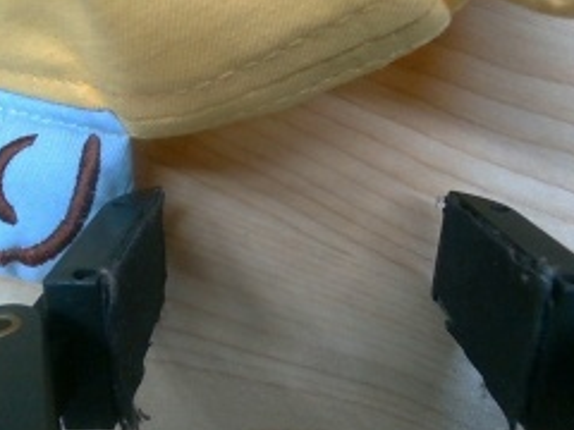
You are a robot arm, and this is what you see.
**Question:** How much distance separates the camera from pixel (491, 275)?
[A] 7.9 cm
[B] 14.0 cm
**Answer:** A

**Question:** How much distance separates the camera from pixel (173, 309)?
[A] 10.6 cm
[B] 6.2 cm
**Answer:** A

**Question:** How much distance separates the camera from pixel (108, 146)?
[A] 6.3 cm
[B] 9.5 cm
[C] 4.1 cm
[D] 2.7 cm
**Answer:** B

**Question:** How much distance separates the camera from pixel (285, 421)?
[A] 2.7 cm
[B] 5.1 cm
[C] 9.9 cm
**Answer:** C

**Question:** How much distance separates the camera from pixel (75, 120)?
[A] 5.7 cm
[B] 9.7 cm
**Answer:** B

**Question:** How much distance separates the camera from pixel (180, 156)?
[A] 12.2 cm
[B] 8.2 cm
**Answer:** A

